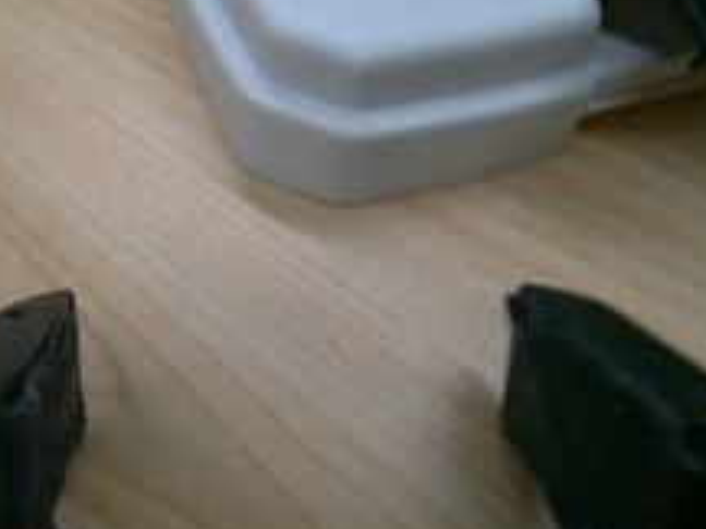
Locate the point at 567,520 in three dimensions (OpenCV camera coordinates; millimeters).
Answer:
(23, 28, 82)

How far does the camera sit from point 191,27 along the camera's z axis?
13.1cm

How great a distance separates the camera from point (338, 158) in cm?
11.7

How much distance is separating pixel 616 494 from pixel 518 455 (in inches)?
1.36

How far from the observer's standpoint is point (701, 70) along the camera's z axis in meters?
0.138

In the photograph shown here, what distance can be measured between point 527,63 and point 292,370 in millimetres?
60

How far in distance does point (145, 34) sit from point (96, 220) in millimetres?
46

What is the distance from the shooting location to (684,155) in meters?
0.142

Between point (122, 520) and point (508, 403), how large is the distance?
0.057 m

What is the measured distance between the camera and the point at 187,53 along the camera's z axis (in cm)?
13.8

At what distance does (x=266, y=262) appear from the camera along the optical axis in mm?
119

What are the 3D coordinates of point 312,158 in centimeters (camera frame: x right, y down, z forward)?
(-0.7, -1.7, 11.9)

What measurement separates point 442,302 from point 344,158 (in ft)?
0.093

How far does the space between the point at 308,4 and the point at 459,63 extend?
25 millimetres

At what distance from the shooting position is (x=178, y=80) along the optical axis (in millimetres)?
138

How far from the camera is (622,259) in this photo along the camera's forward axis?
12.8cm

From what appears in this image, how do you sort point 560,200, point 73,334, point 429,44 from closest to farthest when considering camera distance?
point 73,334 → point 429,44 → point 560,200

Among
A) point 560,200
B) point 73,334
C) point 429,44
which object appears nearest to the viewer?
point 73,334

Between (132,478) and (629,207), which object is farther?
(629,207)

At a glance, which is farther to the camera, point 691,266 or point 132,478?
point 691,266

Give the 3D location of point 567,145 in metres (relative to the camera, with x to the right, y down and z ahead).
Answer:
(0.039, -0.022, 0.140)

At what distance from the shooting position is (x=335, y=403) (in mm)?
108

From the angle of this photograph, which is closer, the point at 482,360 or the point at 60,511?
the point at 60,511
